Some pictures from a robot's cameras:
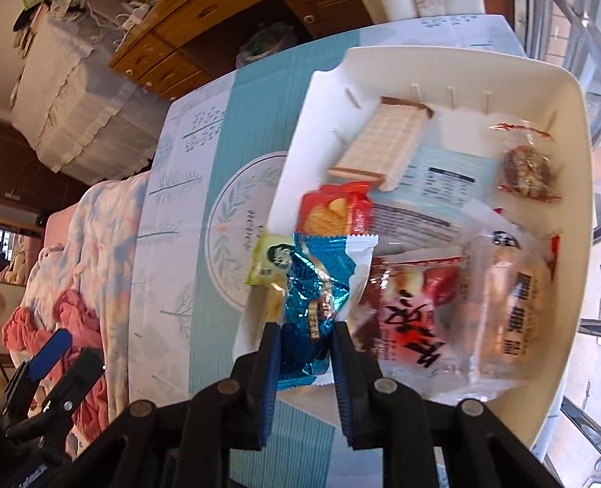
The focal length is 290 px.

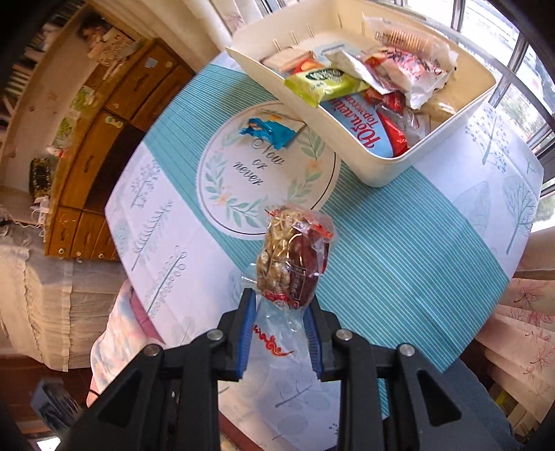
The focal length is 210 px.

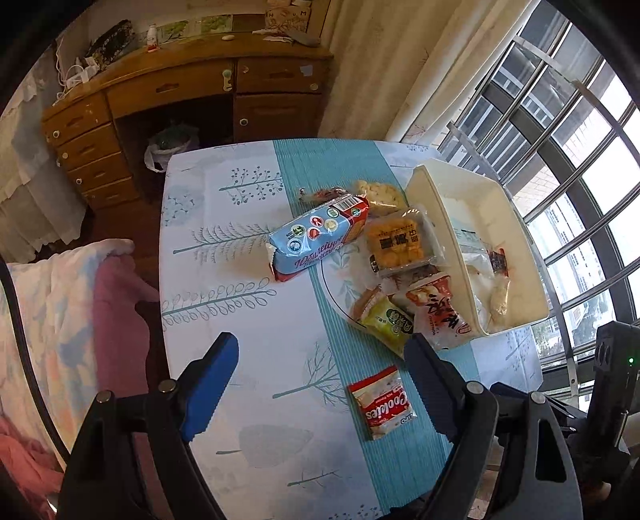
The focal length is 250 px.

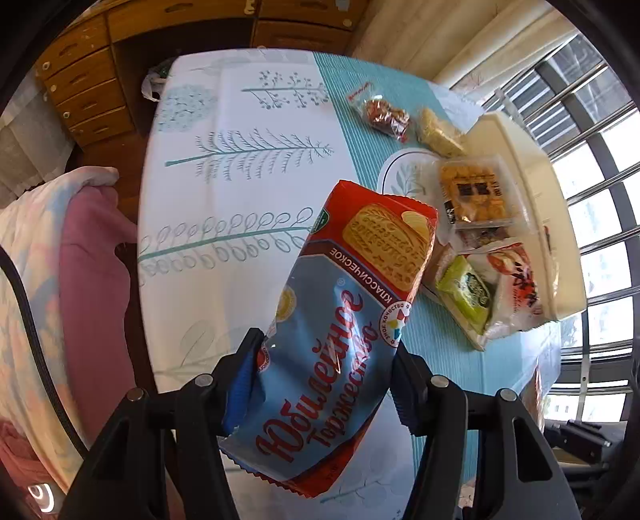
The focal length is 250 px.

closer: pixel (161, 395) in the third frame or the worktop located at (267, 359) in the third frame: pixel (161, 395) in the third frame
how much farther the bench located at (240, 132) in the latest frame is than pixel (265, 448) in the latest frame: 127 mm
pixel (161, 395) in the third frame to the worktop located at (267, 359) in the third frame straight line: 224 mm
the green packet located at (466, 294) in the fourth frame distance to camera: 207 mm
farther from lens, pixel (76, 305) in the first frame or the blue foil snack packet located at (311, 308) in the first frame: pixel (76, 305) in the first frame
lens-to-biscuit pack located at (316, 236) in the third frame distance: 301 mm
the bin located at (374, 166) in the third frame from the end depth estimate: 149 mm
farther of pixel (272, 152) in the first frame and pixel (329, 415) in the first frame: pixel (272, 152) in the first frame
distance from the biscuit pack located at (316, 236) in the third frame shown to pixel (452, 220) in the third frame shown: 305 mm
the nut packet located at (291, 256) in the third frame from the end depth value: 101 mm
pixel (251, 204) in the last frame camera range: 198 mm
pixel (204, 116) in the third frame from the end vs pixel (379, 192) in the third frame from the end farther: pixel (204, 116) in the third frame from the end
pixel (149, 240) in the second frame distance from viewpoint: 324 mm
